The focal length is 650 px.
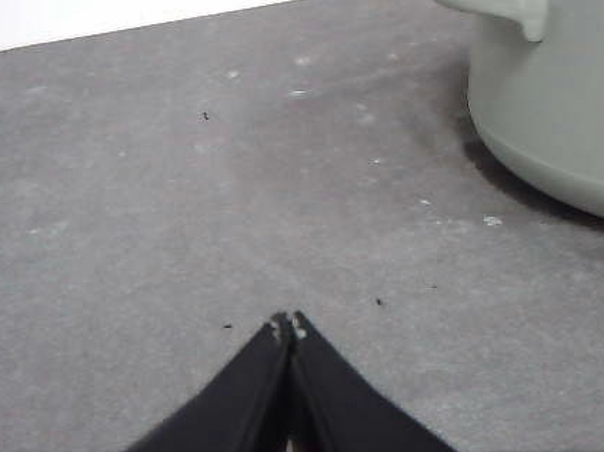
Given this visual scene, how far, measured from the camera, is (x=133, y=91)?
1.873 ft

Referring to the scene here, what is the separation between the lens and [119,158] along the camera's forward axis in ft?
1.538

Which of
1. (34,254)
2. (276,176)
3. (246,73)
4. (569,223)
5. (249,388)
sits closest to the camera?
(249,388)

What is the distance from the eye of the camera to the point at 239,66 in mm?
590

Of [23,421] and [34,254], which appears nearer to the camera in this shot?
[23,421]

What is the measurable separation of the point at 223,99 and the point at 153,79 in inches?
3.72

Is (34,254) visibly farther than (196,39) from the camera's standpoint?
No

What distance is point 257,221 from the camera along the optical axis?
384 mm

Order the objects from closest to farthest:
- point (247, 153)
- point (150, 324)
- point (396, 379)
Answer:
point (396, 379), point (150, 324), point (247, 153)

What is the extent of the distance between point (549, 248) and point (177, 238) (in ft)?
0.668

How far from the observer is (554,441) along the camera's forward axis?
0.246 m

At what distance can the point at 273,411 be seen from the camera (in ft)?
0.345

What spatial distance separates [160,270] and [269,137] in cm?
15.3

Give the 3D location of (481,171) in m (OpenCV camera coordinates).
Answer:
(0.110, -0.033, 0.399)

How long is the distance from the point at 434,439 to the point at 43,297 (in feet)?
1.011

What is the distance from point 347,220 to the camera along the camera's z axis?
376 millimetres

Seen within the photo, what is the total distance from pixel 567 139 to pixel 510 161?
4.5cm

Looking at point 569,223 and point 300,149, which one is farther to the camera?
point 300,149

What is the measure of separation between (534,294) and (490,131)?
0.100 m

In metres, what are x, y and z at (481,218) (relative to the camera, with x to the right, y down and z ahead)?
(0.099, -0.004, 0.361)

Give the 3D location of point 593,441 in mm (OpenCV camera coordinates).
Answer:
(107, 79, 244)

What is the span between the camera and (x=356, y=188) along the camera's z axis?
1.318 ft

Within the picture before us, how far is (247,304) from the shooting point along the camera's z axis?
1.072ft
